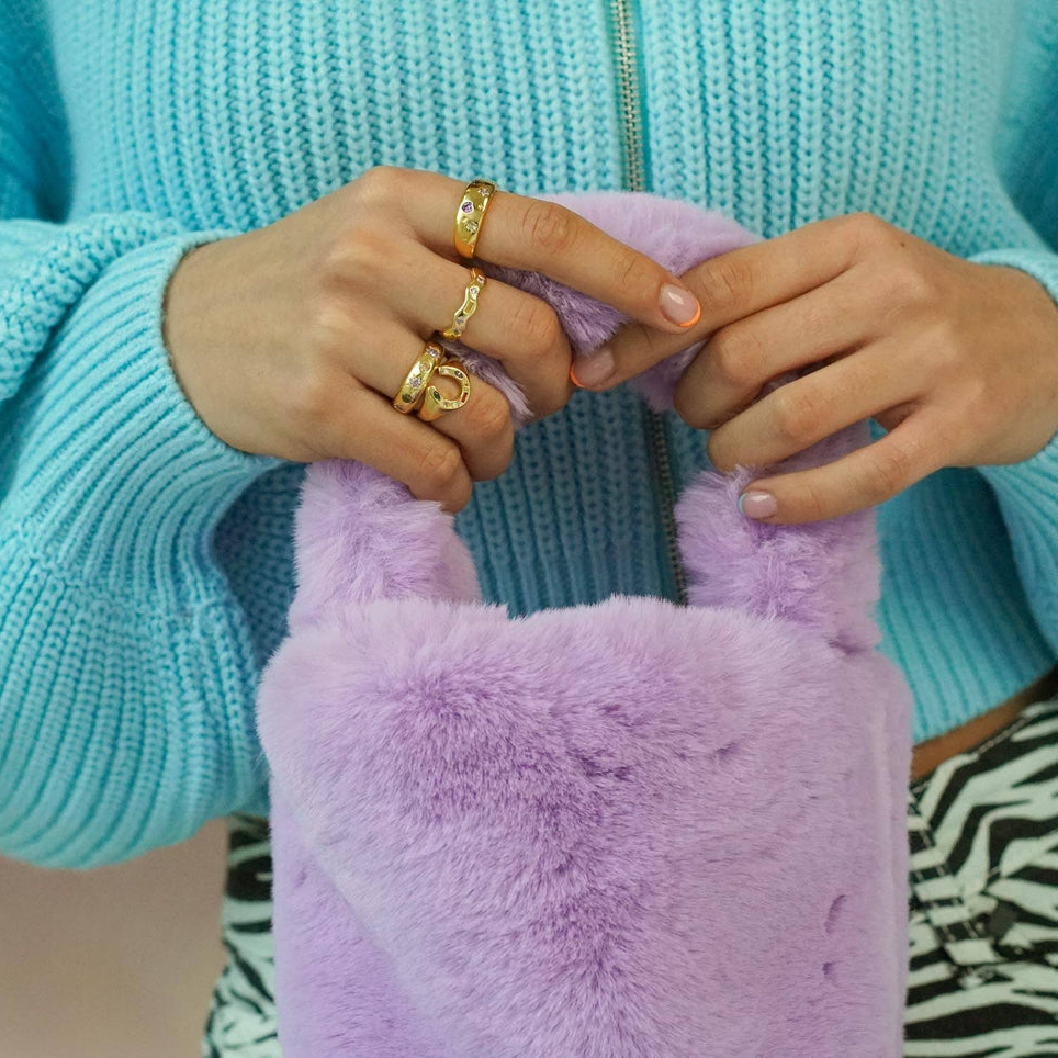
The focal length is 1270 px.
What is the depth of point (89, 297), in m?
0.391
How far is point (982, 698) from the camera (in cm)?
48.4
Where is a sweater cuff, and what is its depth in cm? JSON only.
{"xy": [131, 438], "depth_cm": 38.5}
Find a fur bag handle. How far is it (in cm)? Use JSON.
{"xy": [709, 520], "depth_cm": 36.1}
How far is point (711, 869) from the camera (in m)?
0.316
